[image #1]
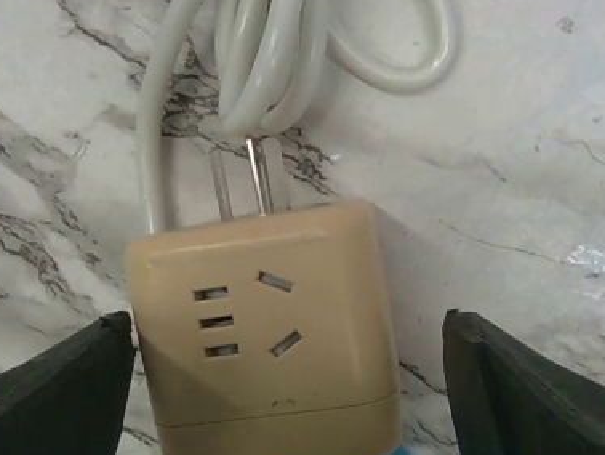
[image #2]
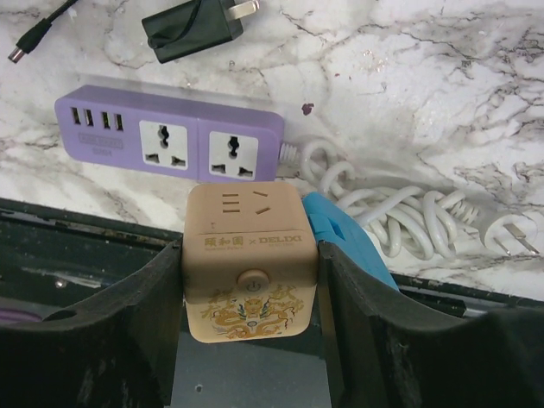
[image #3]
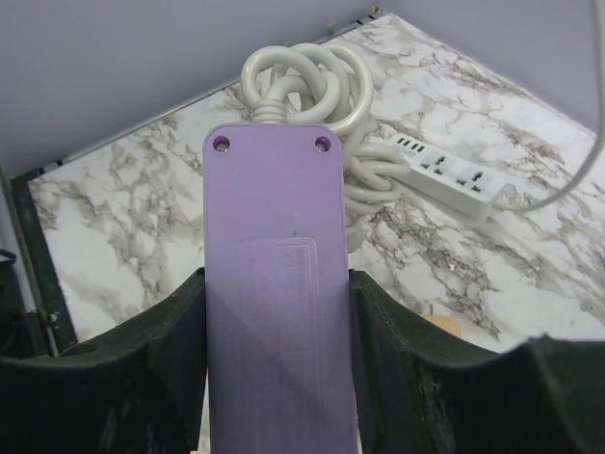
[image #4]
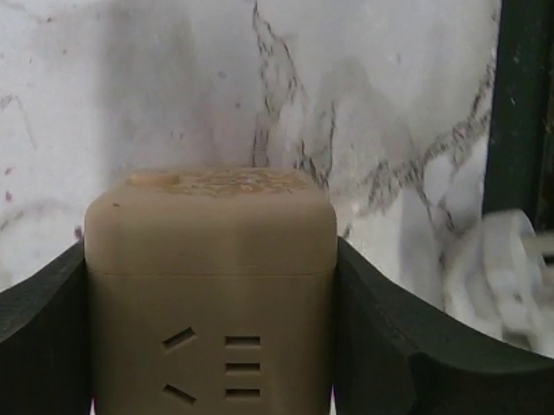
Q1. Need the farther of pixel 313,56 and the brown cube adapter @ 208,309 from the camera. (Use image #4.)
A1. Pixel 313,56 is more distant.

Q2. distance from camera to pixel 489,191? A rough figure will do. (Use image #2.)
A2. 26 cm, roughly.

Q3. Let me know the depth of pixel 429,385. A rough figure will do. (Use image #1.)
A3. Approximately 19 cm.

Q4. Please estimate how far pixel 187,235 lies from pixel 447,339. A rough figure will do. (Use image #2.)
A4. My estimate is 11 cm.

